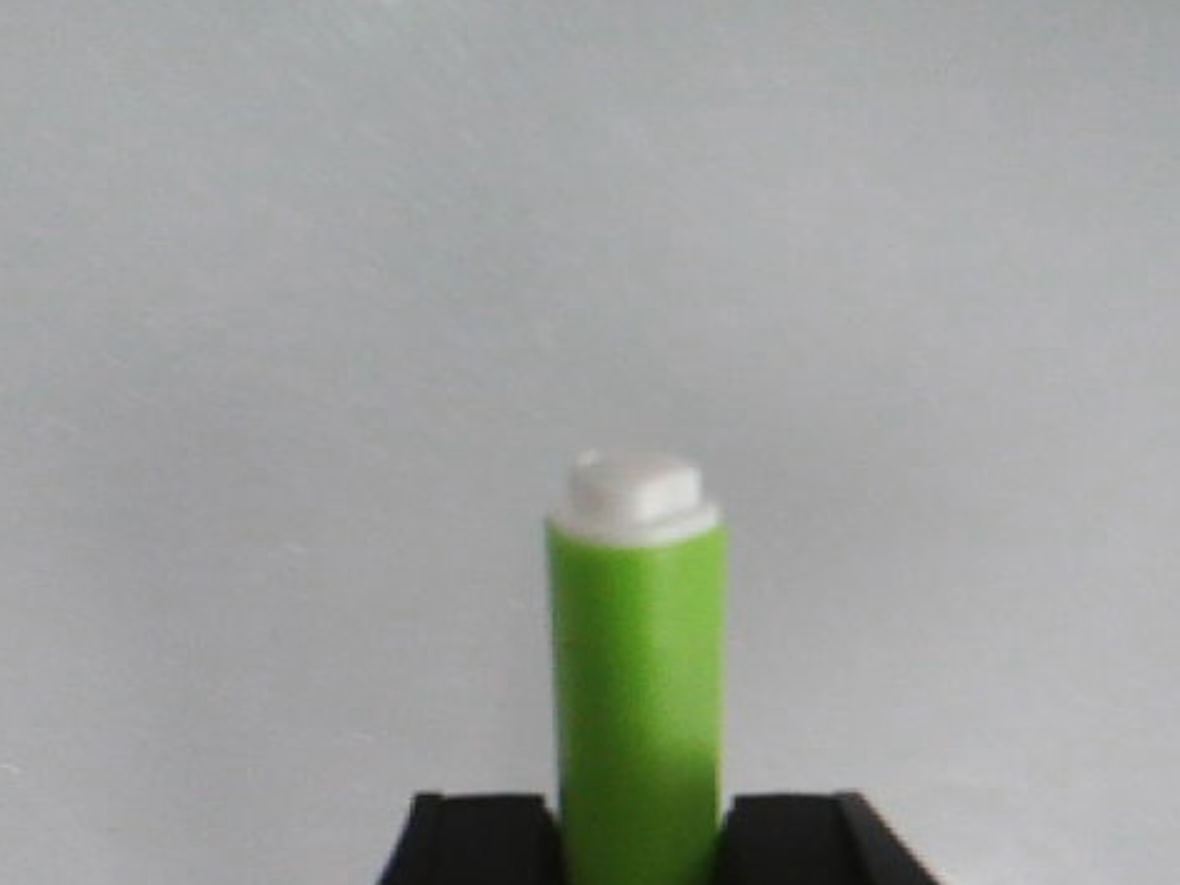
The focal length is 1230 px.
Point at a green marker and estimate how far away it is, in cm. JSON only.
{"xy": [636, 536], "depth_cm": 9.3}
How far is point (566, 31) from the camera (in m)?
0.20
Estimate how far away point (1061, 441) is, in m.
0.20
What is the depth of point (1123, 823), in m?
0.20
